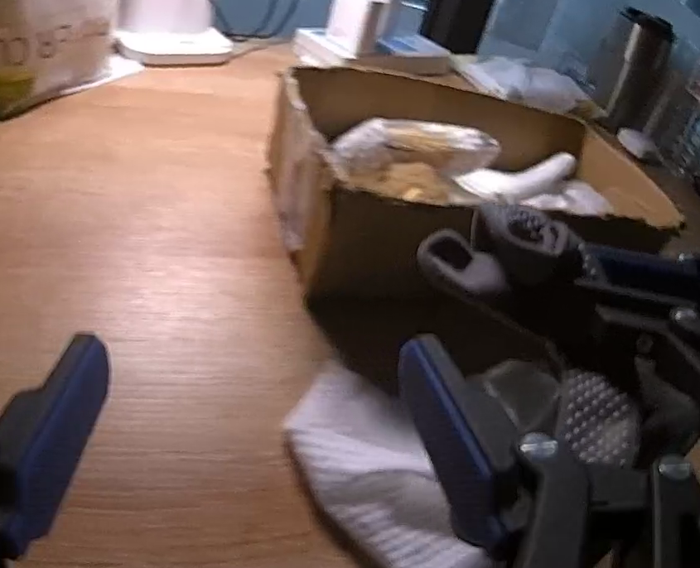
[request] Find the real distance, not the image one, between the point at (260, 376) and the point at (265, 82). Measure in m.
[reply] Estimated: 0.291 m.
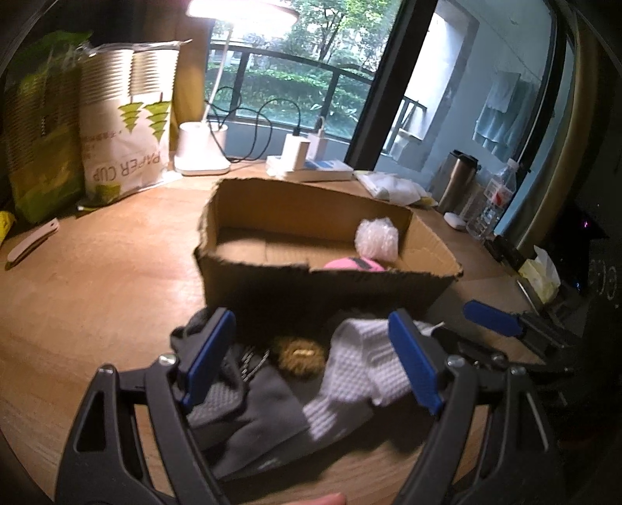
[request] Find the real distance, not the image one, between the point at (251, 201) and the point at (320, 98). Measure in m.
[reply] Estimated: 0.509 m.
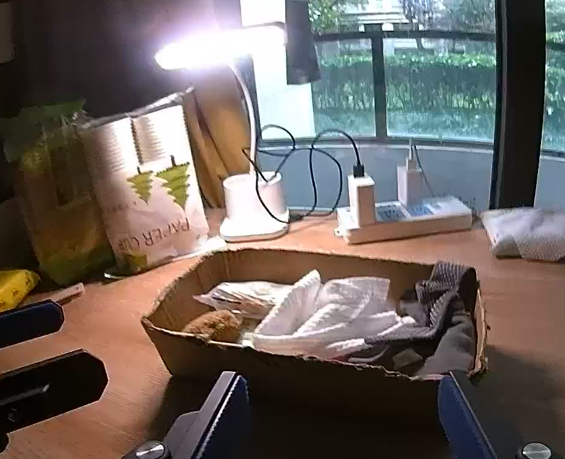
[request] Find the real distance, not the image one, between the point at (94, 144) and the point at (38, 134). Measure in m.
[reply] Estimated: 0.096 m.
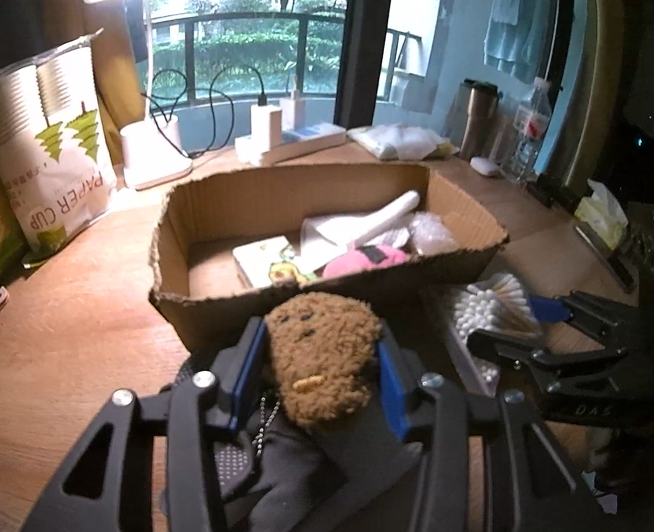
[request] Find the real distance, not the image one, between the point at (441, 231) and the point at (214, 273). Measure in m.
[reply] Estimated: 0.197 m.
